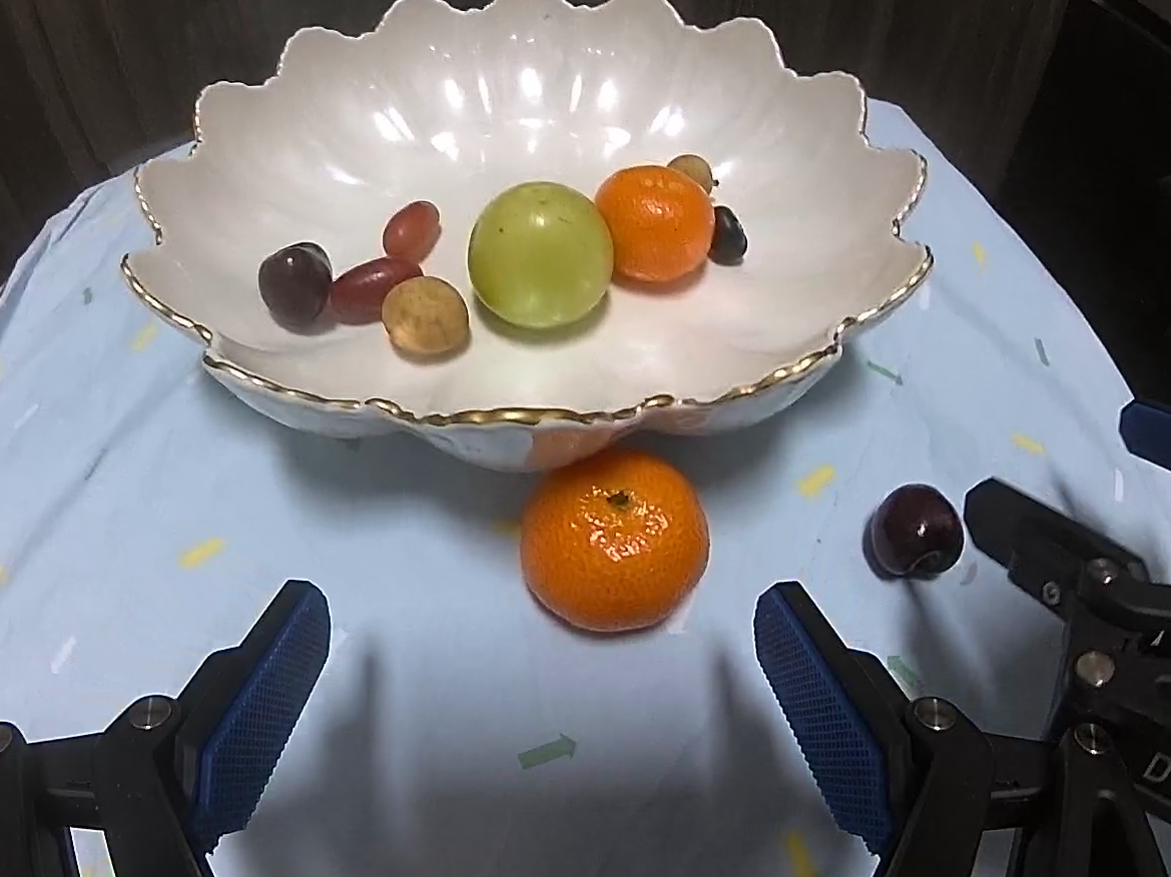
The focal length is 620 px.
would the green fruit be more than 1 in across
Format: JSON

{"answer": true}

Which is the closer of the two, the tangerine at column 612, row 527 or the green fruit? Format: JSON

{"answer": "tangerine"}

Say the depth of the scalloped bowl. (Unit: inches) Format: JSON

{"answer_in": 11.1}

